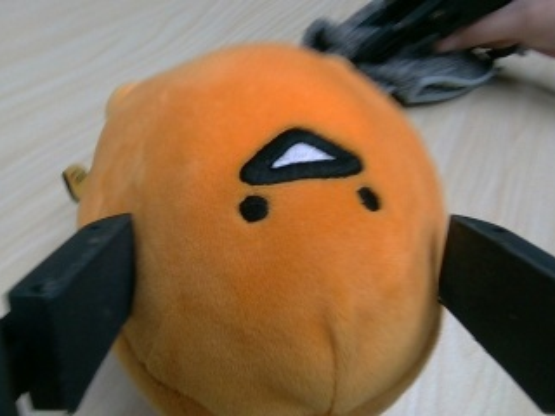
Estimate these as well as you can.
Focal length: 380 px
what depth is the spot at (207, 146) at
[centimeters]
8.5 centimeters.
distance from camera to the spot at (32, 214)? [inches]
Somewhere near 7.2 inches.
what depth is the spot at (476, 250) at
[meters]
Close to 0.087 meters.
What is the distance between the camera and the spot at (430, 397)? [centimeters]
Somewhere near 16.1 centimeters.
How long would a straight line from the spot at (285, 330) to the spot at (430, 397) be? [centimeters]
roughly 12.2 centimeters
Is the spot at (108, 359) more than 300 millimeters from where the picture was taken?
Nope
